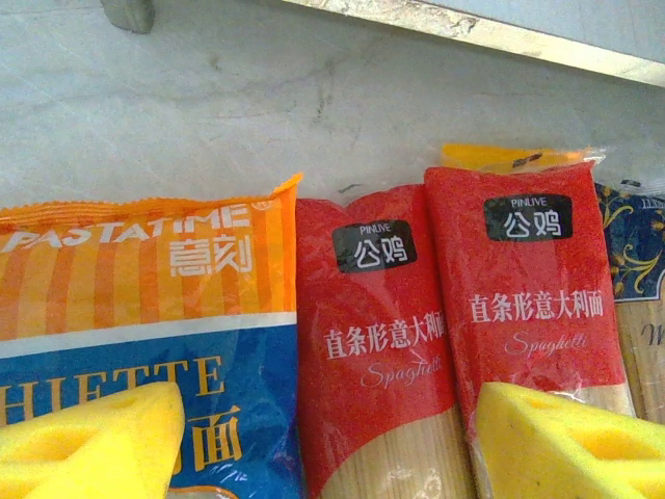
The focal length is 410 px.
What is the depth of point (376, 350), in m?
0.17
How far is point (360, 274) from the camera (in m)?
0.17
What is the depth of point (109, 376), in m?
0.12
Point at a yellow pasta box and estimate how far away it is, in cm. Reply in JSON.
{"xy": [123, 296], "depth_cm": 12.5}
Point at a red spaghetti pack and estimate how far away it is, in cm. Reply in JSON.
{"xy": [527, 283], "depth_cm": 17.5}
